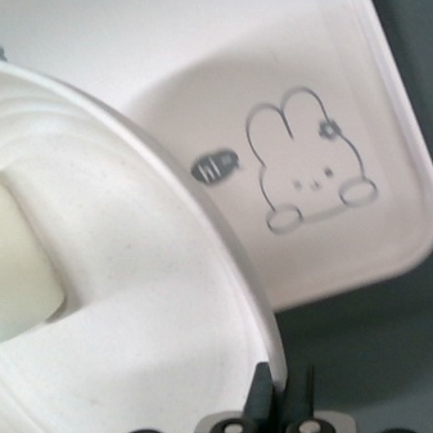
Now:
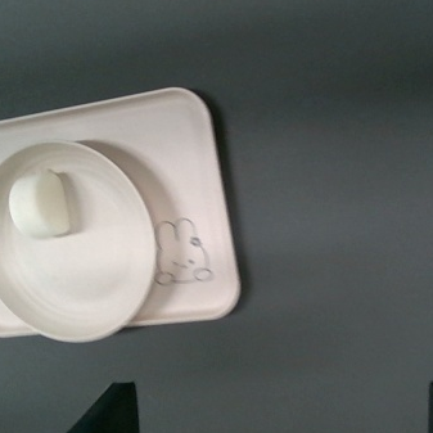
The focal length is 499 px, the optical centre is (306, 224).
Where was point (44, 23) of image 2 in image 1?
out of view
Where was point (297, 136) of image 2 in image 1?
out of view
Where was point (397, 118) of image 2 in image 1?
out of view
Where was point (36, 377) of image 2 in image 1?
out of view
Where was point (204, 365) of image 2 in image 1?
[394, 362]
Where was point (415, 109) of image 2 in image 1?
out of view
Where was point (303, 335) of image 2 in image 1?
out of view
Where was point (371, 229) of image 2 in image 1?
out of view
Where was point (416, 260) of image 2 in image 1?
out of view
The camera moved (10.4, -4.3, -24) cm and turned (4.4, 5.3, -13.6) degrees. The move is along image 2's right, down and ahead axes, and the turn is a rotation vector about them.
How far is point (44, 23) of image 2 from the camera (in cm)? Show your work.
In image 1: out of view, so can't triangulate
Depth by eye ≈ 47.3 cm
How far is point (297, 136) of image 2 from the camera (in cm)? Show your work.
In image 1: out of view, so can't triangulate
Depth by eye ≈ 44.8 cm
